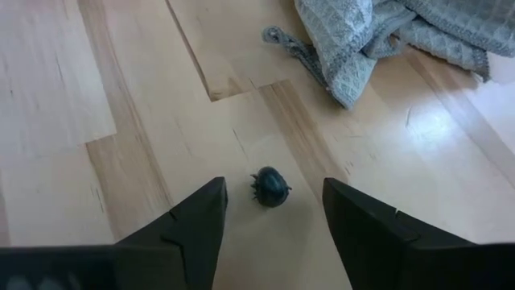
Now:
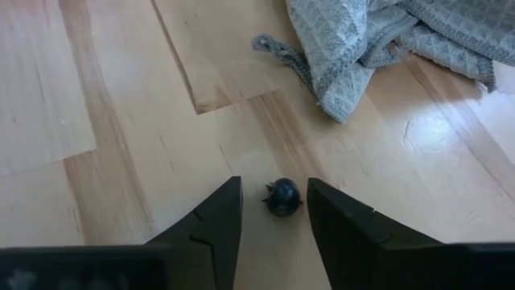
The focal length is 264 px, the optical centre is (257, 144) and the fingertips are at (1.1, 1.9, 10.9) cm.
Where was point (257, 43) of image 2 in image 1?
[267, 35]
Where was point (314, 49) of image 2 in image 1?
[323, 37]
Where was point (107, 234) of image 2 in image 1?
[129, 212]
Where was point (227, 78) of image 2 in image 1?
[238, 69]
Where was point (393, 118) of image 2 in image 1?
[396, 106]
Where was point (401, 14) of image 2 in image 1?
[400, 9]
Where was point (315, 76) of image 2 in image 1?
[324, 62]
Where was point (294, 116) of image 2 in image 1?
[303, 103]
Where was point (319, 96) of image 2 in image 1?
[328, 81]
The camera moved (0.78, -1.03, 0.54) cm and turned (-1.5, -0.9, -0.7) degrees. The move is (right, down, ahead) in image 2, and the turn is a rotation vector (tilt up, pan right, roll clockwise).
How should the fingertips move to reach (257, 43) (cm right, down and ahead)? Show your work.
Match in image 1: (267, 35)
Lens distortion: small
With the camera's turn undone = (267, 35) rotated by (1.5, 0.9, 0.7) degrees = (273, 27)
Shift in x = 273 − 257 = 16 px
Pixels from centre = 273 − 257 = 16 px
Depth = (focal length × move right − pixels from centre × move ahead) / shift = (264 × 0.78 − 16 × 0.54) / 16 = (205.92 − 8.64) / 16 = 197.28 / 16 = 12.3 cm
Right of the camera = (x − centre x) × depth / focal length = (257 − 257) × 12.3 / 264 = 0.0 cm
Down from the camera = (y − centre y) × depth / focal length = (43 − 144) × 12.3 / 264 = -4.7 cm
From the fingertips = (right, down, depth) − fingertips = (0.0, -4.7, 12.3) − (1.1, 1.9, 10.9) = (-1.1, -6.6, 1.4) cm
Between the fingers? no
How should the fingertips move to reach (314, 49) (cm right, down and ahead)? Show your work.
Match in image 1: (323, 37)
Lens distortion: small
With the camera's turn undone = (323, 37) rotated by (1.5, 0.9, 0.7) degrees = (330, 29)
Shift in y = 29 − 49 = -20 px
Pixels from centre = 29 − 144 = -115 px
Depth = (focal length × move down − pixels from centre × move ahead) / shift = (264 × (-1.03) − (-115) × 0.54) / (-20) = (-271.92 − (-62.1)) / (-20) = -209.82 / (-20) = 10.5 cm
Right of the camera = (x − centre x) × depth / focal length = (314 − 257) × 10.5 / 264 = 2.3 cm
Down from the camera = (y − centre y) × depth / focal length = (49 − 144) × 10.5 / 264 = -3.8 cm
From the fingertips = (right, down, depth) − fingertips = (2.3, -3.8, 10.5) − (1.1, 1.9, 10.9) = (1.2, -5.7, -0.4) cm
Between the fingers? no
